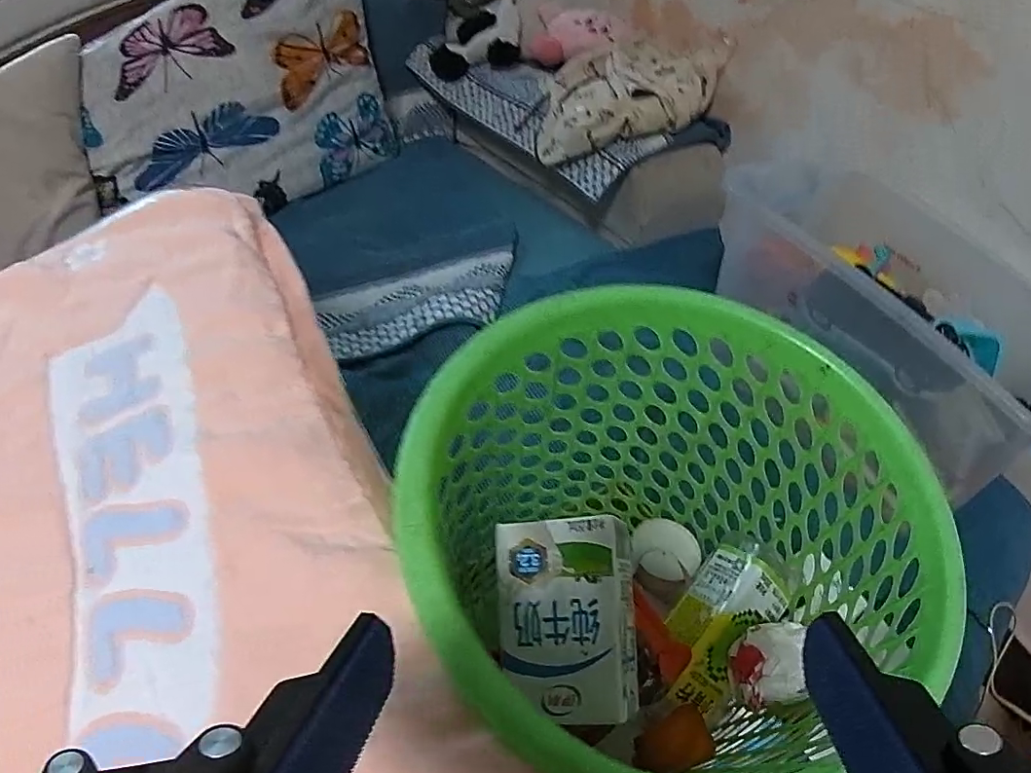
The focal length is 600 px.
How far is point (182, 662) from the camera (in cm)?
17.6
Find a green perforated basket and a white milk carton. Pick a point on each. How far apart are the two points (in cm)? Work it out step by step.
Green perforated basket: at (675, 423), depth ≈ 39.1 cm
White milk carton: at (568, 622), depth ≈ 29.4 cm
Gap across the image ≈ 12.5 cm
Depth gap = 39.1 - 29.4 = 9.7 cm
Straight-line distance = sqrt(gap across the image^2 + depth gap^2) = sqrt(12.5^2 + 9.7^2) = 15.8 cm
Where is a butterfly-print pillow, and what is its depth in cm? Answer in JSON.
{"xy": [246, 82], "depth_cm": 74.4}
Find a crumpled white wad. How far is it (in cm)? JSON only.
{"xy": [767, 661], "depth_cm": 30.2}
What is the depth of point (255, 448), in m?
0.236
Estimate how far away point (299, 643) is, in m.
0.190
